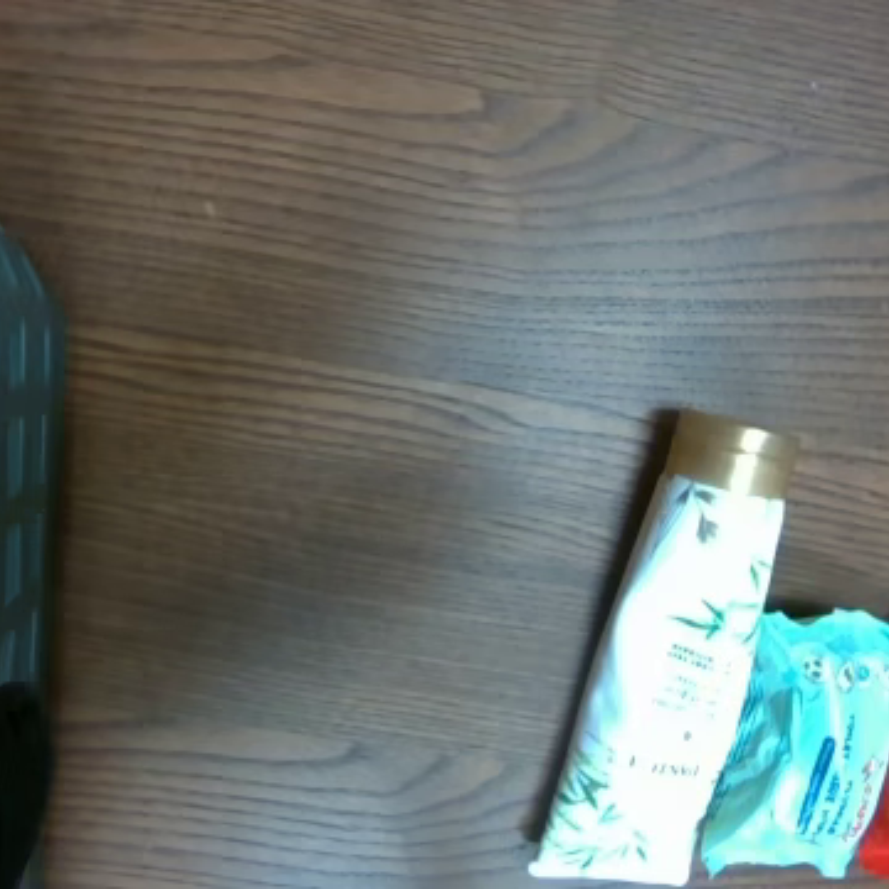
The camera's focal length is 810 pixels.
Question: Robot, how far are your fingertips from the pale green wipes packet?
Answer: 29.7 centimetres.

